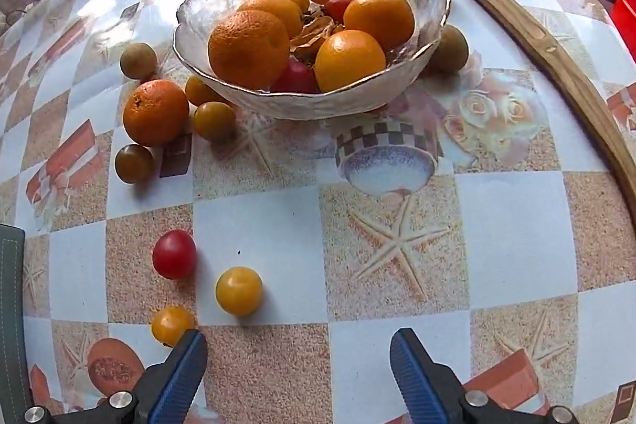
Question: If sunlight bounced off a mirror at the yellow cherry tomato @ [240, 285] and landed on the curved wooden strip @ [519, 20], which way in the frame would the reflected light travel, right or left?
Answer: right

Question: An instruction says 'move ___ from the mandarin @ [248, 48] to reach the curved wooden strip @ [519, 20]' in the camera's view. Which word would make it wrong, left or right?
Answer: left

